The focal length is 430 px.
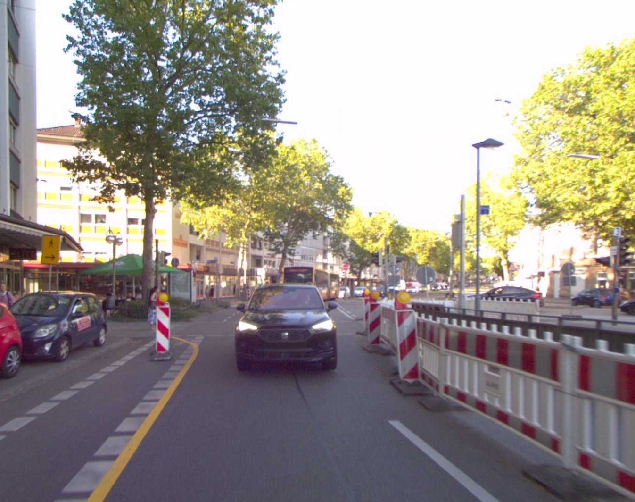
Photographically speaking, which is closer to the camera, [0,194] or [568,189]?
[0,194]

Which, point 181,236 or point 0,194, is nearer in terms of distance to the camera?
point 0,194

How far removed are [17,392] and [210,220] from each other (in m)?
30.9

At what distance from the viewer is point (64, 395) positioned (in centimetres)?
630

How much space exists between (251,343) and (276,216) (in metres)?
31.7

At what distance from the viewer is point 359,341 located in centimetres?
1277

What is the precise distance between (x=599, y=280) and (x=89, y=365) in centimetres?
5551

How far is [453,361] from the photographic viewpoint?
16.8 ft

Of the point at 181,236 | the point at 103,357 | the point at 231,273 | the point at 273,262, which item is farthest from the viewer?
the point at 273,262

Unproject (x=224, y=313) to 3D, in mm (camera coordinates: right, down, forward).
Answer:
(-5594, 3615, 24224)

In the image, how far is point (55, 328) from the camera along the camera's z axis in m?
8.24

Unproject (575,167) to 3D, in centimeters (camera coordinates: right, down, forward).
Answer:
(1867, -596, 3566)

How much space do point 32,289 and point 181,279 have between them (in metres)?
23.8

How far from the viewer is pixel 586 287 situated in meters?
52.2

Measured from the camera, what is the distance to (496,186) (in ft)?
231

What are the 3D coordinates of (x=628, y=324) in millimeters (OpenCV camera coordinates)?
(12365, 3096, 19107)

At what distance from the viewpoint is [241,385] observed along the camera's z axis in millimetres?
7173

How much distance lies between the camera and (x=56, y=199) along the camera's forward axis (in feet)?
117

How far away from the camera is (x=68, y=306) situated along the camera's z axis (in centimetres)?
910

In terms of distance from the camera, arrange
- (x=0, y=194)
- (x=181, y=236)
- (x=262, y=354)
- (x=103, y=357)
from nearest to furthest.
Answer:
(x=262, y=354) < (x=103, y=357) < (x=0, y=194) < (x=181, y=236)

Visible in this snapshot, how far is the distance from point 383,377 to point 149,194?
1450cm

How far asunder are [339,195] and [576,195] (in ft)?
75.2
